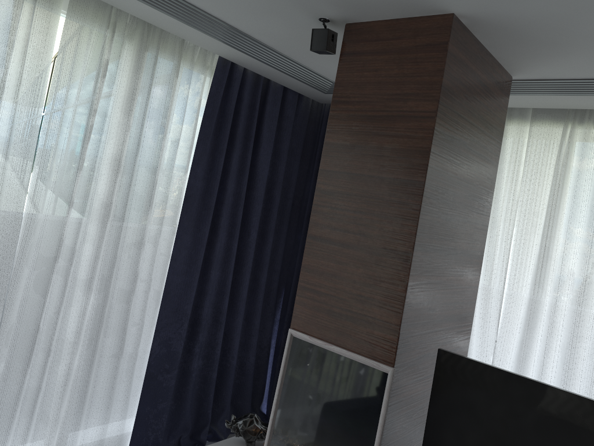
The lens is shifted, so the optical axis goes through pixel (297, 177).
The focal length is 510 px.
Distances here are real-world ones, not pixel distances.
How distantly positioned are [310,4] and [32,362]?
220 cm

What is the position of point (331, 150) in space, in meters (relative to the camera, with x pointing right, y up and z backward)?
(0.15, 0.11, -2.20)

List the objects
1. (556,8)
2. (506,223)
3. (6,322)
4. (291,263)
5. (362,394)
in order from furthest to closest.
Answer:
(291,263)
(506,223)
(6,322)
(362,394)
(556,8)

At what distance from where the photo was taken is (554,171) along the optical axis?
300cm

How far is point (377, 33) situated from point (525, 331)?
1.95 m

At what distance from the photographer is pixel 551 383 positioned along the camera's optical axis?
9.57ft

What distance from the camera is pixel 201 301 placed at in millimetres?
3356

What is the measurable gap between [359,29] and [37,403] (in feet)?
7.87

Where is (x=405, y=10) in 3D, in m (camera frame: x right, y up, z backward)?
(0.43, 0.65, -2.01)

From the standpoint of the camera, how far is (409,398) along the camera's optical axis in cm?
202

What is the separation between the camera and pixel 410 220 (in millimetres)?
1927

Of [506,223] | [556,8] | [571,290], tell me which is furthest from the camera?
[506,223]

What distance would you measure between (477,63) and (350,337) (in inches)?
49.7

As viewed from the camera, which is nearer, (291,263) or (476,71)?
(476,71)

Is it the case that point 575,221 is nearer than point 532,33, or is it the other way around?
point 532,33

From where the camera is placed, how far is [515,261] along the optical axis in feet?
10.1

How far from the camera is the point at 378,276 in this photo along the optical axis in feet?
6.48

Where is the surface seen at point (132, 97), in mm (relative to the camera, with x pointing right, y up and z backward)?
(-891, 430, -2776)

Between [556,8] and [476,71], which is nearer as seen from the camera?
[556,8]

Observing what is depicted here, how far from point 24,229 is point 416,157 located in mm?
1852

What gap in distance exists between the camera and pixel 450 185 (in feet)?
6.90

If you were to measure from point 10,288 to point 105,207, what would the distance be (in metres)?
0.58

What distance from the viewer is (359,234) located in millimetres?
2054
